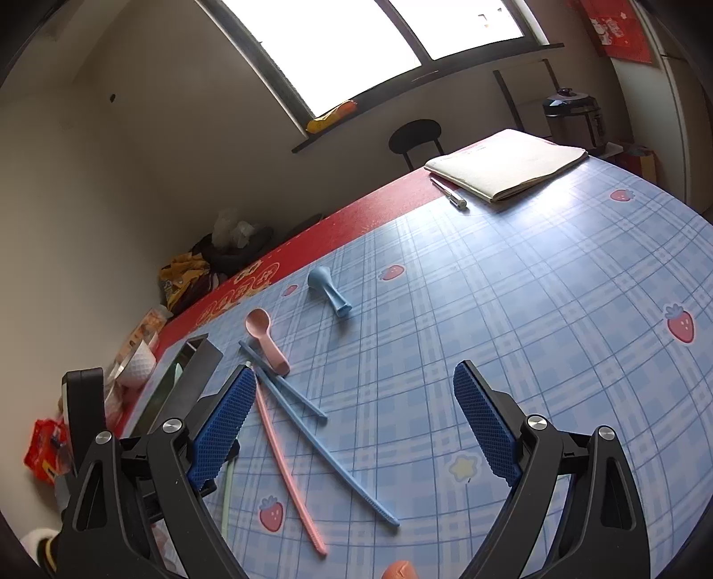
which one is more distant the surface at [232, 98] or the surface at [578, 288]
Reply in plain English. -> The surface at [232, 98], by depth.
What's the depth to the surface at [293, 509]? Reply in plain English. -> It's about 139 mm away.
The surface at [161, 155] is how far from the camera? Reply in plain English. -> Looks like 1114 mm.
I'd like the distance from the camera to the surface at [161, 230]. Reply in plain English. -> Depth: 1166 mm.
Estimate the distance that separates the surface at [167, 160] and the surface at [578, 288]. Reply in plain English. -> 1711 mm or so.
